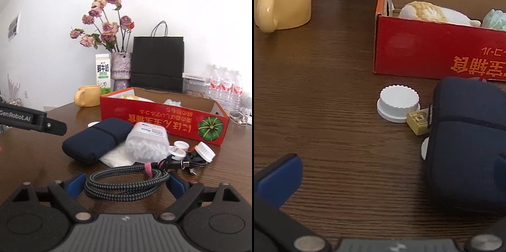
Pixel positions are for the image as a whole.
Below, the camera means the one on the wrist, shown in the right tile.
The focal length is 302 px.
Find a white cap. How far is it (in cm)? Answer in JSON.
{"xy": [399, 98], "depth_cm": 28.1}
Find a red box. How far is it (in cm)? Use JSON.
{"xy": [490, 60], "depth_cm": 33.3}
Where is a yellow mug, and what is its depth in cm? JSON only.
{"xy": [282, 0], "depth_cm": 40.4}
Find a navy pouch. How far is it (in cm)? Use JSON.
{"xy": [469, 131], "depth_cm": 20.5}
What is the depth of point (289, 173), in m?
0.114
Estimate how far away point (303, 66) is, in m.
0.347
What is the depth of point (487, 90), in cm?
26.5
